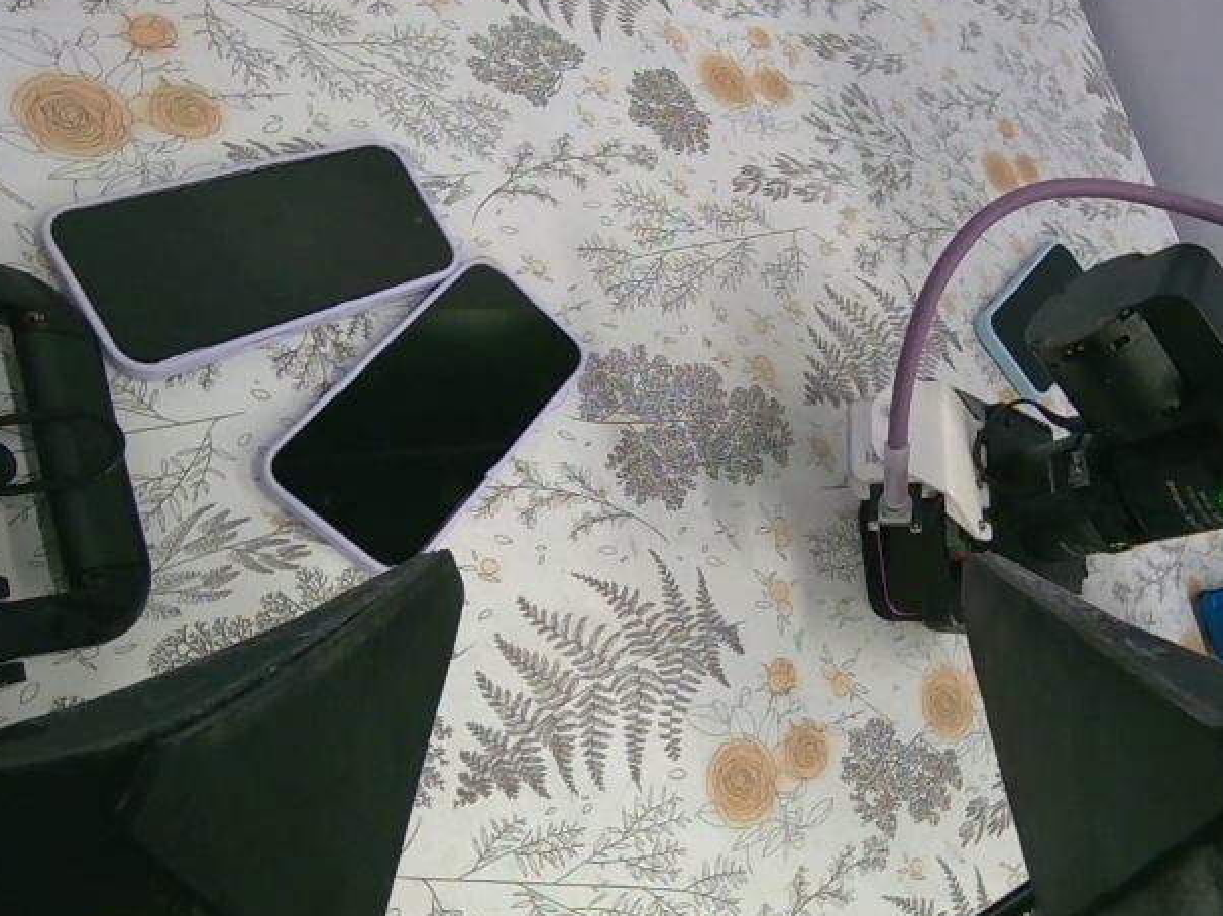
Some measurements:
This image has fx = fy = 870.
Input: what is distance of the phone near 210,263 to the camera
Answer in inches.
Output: From where the picture was taken, the phone near 210,263 is about 13.8 inches away.
